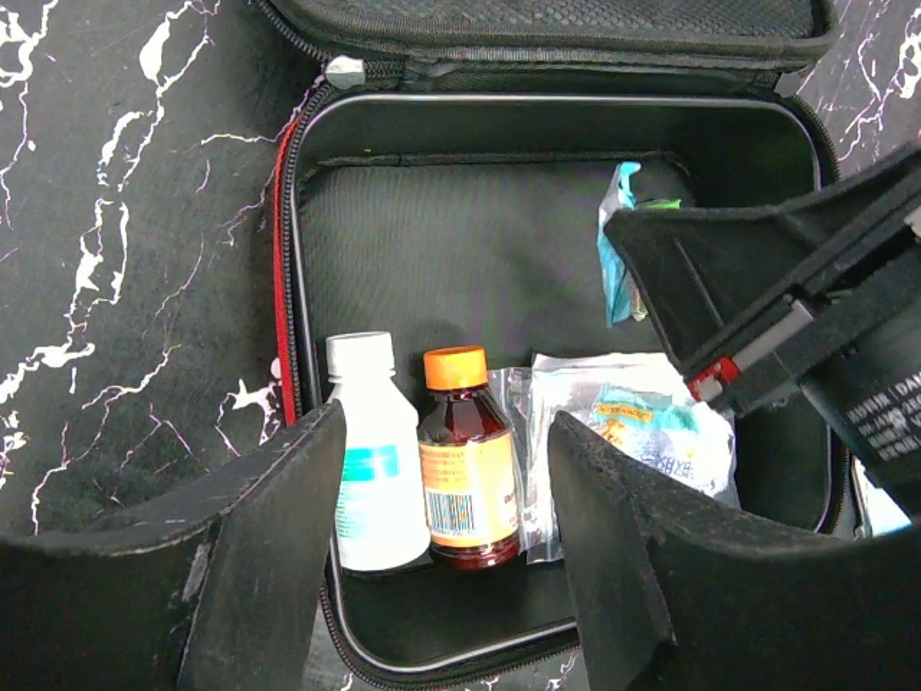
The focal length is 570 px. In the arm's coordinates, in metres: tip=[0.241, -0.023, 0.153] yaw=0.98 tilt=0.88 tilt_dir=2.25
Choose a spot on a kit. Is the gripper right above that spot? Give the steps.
Kit: pixel (295, 288)
Spot straight below the gripper: (370, 383)
Offset right in the picture ≈ -0.034 m
Offset up in the picture ≈ 0.038 m
Picture right, in the arm's axes = (cos(yaw), sin(yaw)) = (cos(0.98), sin(0.98)) = (0.557, 0.830)
Picture up, in the arm's axes = (-sin(yaw), cos(yaw)) = (-0.830, 0.557)
Move = offset right * picture right + offset up * picture up = -0.034 * (0.557, 0.830) + 0.038 * (-0.830, 0.557) = (-0.050, -0.007) m
New position = tip + move = (0.241, -0.023) + (-0.050, -0.007) = (0.191, -0.030) m
Distance to move = sqrt((-0.050)^2 + (-0.007)^2) = 0.050 m
Lined up (within 0.02 m)? 0.050 >= 0.02, so no
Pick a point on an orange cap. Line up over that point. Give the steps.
Orange cap: pixel (456, 369)
Spot straight below the gripper: (370, 383)
Offset right in the picture ≈ 0.039 m
Offset up in the picture ≈ 0.005 m
Picture right, in the arm's axes = (cos(yaw), sin(yaw)) = (cos(0.98), sin(0.98)) = (0.557, 0.830)
Picture up, in the arm's axes = (-sin(yaw), cos(yaw)) = (-0.830, 0.557)
Move = offset right * picture right + offset up * picture up = 0.039 * (0.557, 0.830) + 0.005 * (-0.830, 0.557) = (0.018, 0.035) m
New position = tip + move = (0.241, -0.023) + (0.018, 0.035) = (0.259, 0.012) m
Distance to move = sqrt(0.018^2 + 0.035^2) = 0.039 m
Already lined up (within 0.02 m)? 0.039 >= 0.02, so no
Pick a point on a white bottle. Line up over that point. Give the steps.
White bottle: pixel (371, 468)
Spot straight below the gripper: (370, 383)
Offset right in the picture ≈ -0.002 m
Offset up in the picture ≈ -0.034 m
Picture right, in the arm's axes = (cos(yaw), sin(yaw)) = (cos(0.98), sin(0.98)) = (0.557, 0.830)
Picture up, in the arm's axes = (-sin(yaw), cos(yaw)) = (-0.830, 0.557)
Move = offset right * picture right + offset up * picture up = -0.002 * (0.557, 0.830) + (-0.034) * (-0.830, 0.557) = (0.027, -0.021) m
New position = tip + move = (0.241, -0.023) + (0.027, -0.021) = (0.268, -0.044) m
Distance to move = sqrt(0.027^2 + (-0.021)^2) = 0.034 m
Already lined up (within 0.02 m)? 0.034 >= 0.02, so no
